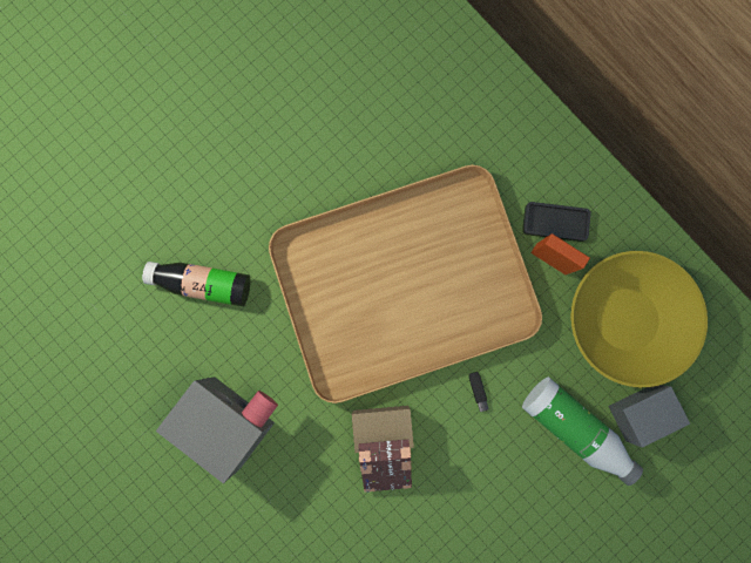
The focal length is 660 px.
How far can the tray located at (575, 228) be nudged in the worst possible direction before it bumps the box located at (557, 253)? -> ~1.0 centimetres
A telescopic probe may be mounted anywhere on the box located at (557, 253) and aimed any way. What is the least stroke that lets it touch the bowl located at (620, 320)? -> ~1.3 centimetres
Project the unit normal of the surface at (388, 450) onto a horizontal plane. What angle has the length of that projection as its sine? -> ~35°
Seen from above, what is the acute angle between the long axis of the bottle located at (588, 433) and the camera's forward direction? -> ~48°
